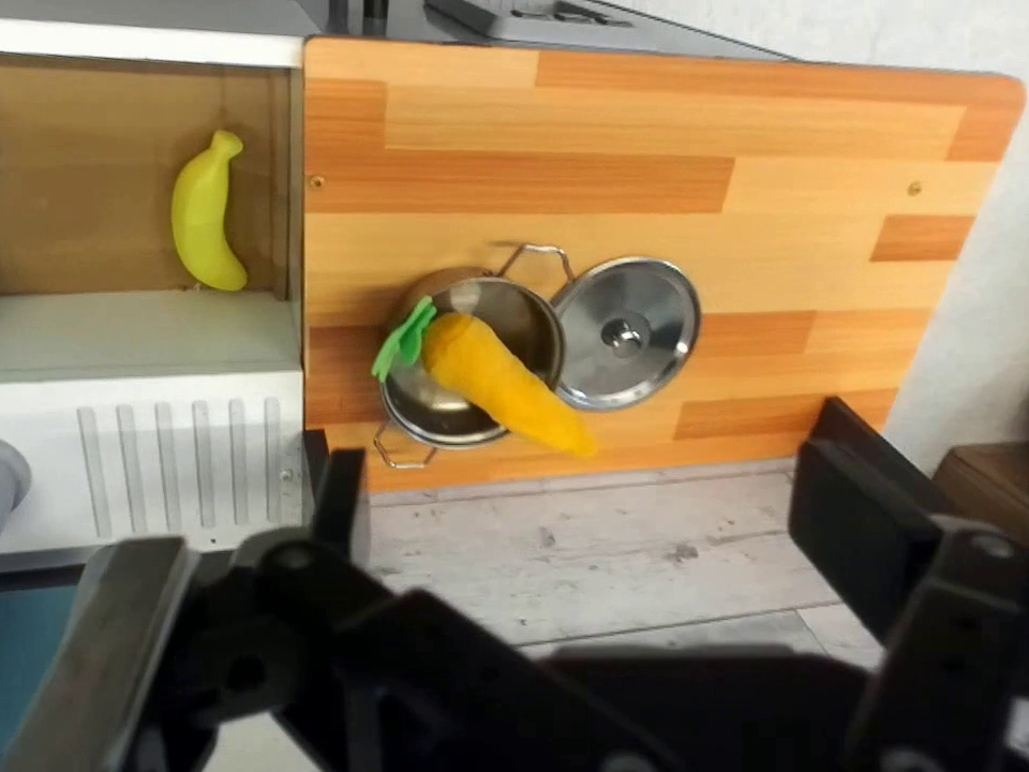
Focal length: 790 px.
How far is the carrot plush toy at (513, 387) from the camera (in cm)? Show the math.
Physical size ~ 3.3 cm
Edge pixels: (493, 419), (527, 367)
Apparent size = sqrt((527 - 493)**2 + (419 - 367)**2) = 62 px
Depth = focal length * physical size / apparent size = 790 * 3.3 / 62 = 42.0 cm
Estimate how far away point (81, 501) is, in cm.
42.1
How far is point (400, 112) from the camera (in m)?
0.367
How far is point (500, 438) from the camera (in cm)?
45.1
